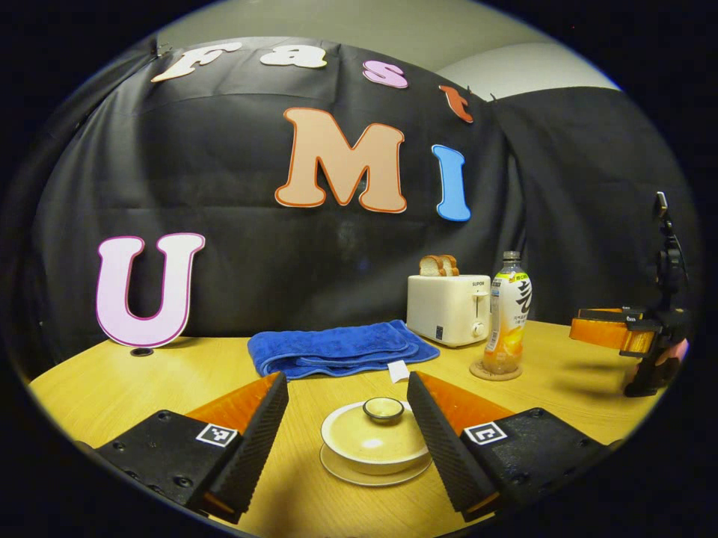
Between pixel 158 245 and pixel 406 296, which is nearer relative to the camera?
pixel 158 245

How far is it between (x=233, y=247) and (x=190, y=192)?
214 millimetres

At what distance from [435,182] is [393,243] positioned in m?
0.302

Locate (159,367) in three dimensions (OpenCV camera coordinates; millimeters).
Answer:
(-367, 205, 293)

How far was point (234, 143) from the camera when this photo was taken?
0.493 m

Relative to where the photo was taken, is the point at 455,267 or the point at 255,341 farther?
the point at 455,267

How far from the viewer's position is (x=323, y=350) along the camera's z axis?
0.407m

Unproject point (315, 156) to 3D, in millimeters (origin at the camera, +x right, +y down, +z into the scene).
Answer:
(-107, -328, 547)

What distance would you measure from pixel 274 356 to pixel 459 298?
0.392 m

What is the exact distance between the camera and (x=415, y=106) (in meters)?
0.713

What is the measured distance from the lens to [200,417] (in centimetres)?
7.1

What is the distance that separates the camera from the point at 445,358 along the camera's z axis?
43.0 centimetres

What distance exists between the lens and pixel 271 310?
1.978ft

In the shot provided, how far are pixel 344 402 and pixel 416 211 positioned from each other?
2.091ft

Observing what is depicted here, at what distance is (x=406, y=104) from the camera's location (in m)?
0.696

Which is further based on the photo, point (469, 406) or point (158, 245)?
point (158, 245)

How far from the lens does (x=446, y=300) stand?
0.513 meters
